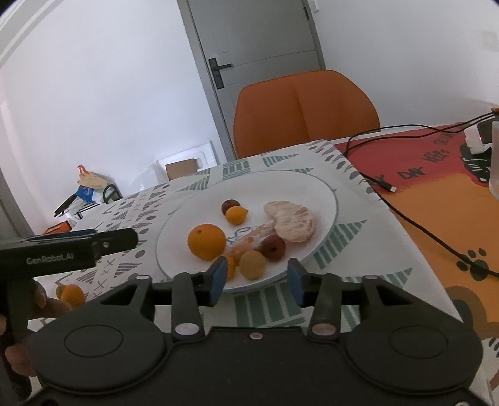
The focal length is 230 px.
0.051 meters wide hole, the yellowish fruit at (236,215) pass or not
Yep.
